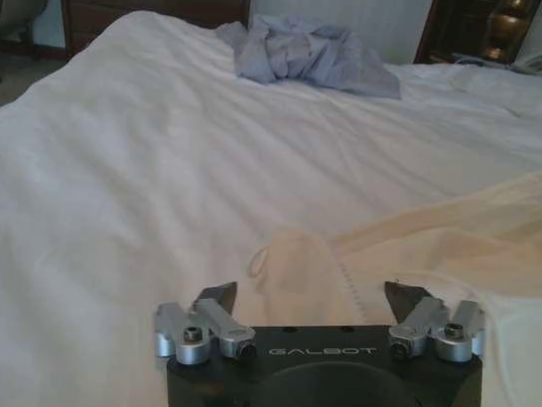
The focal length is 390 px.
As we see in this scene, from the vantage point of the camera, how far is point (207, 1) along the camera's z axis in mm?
2540

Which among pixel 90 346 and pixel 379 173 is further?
pixel 379 173

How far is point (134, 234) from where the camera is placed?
30.5 centimetres

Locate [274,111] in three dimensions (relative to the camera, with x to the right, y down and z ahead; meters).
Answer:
(0.006, -0.143, 0.611)

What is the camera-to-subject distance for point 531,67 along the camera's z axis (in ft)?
6.137

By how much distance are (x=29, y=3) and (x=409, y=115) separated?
2755 millimetres

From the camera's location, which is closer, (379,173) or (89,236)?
(89,236)

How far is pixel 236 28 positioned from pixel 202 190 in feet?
3.143

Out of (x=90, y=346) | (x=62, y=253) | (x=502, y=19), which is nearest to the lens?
(x=90, y=346)

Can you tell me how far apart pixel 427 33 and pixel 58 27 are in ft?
9.492

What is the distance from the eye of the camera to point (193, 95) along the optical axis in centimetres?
61.5

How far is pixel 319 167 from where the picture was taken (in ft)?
1.492

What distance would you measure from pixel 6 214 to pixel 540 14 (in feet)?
9.072

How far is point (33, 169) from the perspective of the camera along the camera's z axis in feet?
1.143

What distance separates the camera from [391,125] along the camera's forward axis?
0.655 metres

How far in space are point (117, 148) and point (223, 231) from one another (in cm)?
17.1

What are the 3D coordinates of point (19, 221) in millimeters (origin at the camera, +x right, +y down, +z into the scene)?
(-180, 13, 287)

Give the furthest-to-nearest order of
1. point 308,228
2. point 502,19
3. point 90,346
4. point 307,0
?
point 307,0 → point 502,19 → point 308,228 → point 90,346

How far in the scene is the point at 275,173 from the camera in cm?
42.4

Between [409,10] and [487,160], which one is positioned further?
[409,10]

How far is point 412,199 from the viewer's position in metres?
0.439

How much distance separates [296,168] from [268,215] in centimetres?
10.5

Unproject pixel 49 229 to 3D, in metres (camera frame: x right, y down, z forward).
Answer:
(-0.159, 0.019, 0.287)
